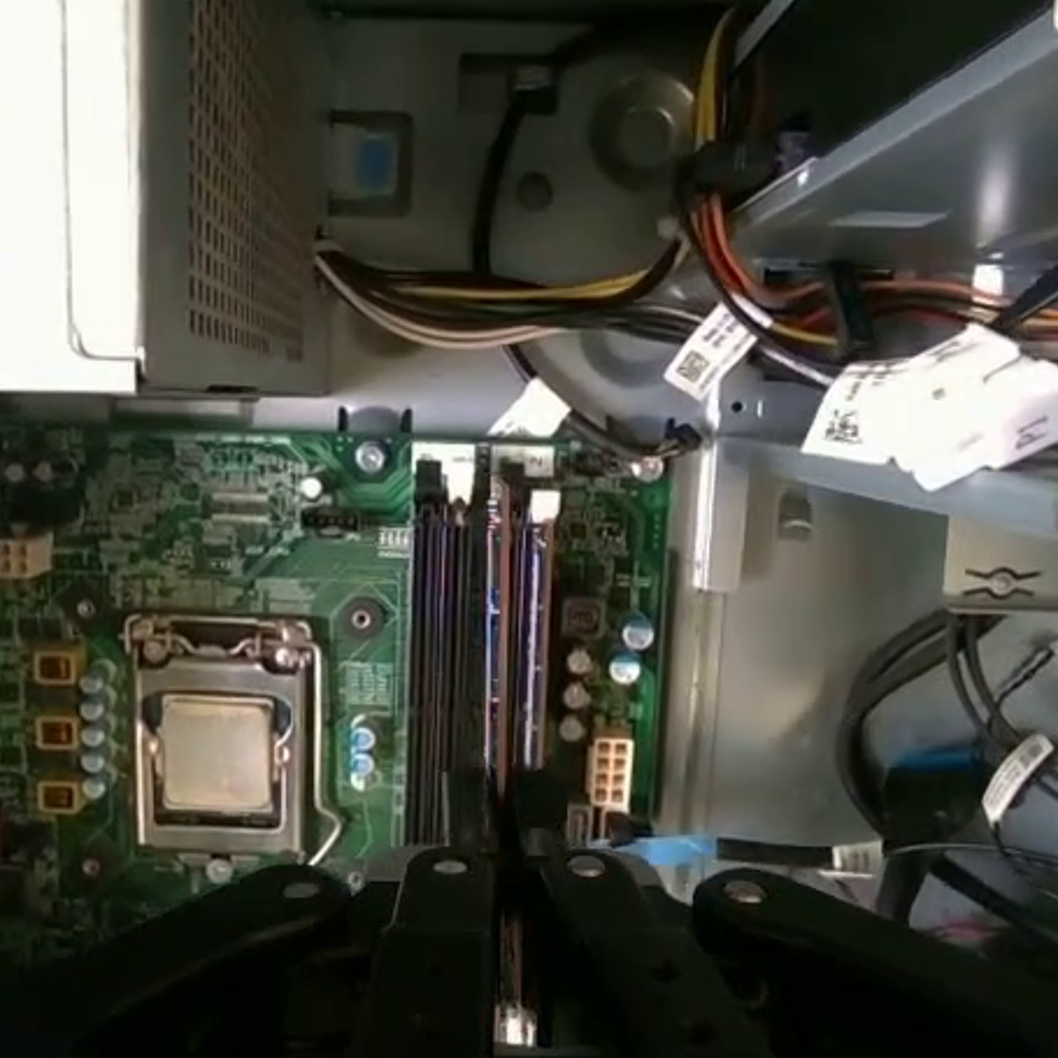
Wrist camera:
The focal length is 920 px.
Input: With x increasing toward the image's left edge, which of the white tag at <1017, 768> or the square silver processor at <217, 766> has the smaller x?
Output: the white tag
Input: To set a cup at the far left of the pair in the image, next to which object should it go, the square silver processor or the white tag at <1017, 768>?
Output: the square silver processor
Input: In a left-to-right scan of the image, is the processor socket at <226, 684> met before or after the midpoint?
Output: before
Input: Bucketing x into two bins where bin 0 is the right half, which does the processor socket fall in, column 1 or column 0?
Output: column 1
